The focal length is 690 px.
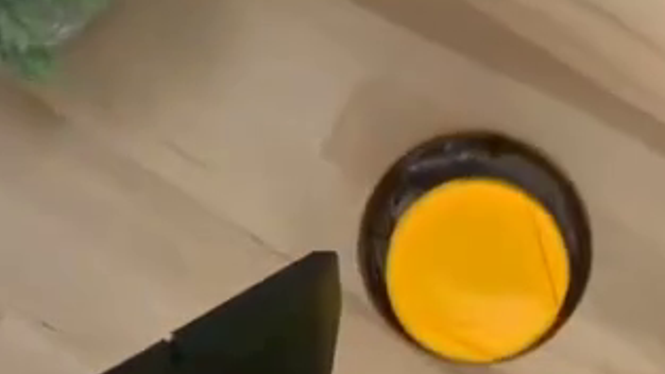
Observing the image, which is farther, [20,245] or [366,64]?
[20,245]

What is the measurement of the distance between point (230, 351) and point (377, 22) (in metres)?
0.254

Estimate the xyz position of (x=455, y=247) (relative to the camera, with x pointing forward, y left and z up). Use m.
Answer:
(0.174, -0.031, -0.015)

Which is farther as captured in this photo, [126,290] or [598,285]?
[126,290]

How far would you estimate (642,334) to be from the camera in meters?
0.297

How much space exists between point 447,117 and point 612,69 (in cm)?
7.7

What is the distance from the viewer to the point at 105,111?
0.337m

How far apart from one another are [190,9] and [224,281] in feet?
0.407

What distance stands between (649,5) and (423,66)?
10.4 centimetres

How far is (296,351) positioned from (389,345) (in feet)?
0.786

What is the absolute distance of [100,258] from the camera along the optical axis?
0.343 m

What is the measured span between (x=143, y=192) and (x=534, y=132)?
0.180 meters

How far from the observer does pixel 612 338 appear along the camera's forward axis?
29.9 centimetres

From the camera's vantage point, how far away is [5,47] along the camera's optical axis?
244mm

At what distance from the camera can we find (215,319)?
8.5 cm

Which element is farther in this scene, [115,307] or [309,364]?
[115,307]

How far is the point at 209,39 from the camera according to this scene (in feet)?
1.066

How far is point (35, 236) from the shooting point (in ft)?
1.141

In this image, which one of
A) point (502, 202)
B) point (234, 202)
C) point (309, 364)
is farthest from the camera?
point (234, 202)

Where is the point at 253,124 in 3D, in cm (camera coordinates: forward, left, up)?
(32.4, 3.4, 2.9)

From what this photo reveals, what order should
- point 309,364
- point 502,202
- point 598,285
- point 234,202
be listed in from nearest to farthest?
1. point 309,364
2. point 502,202
3. point 598,285
4. point 234,202

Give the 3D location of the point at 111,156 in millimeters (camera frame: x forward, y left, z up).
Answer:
(338, 98, 14)

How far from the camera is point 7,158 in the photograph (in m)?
0.347
